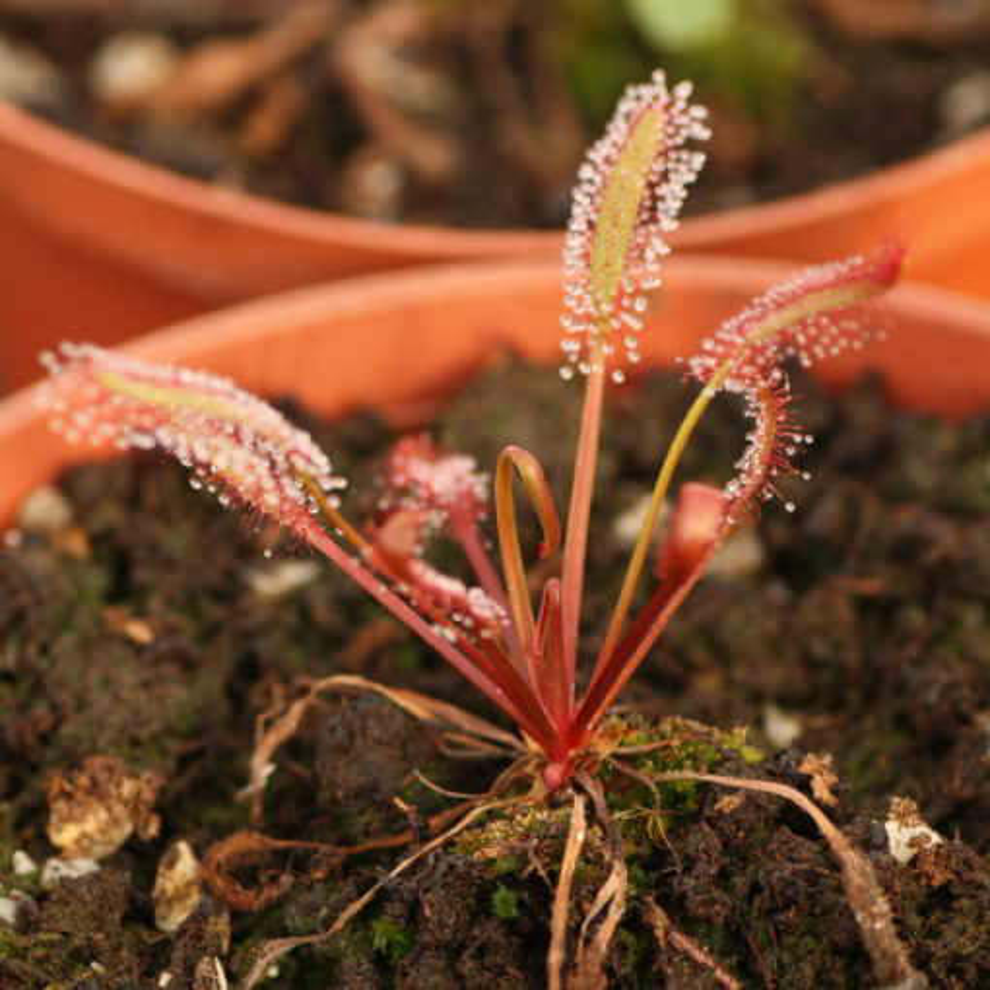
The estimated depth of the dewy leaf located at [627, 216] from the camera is 19 centimetres.
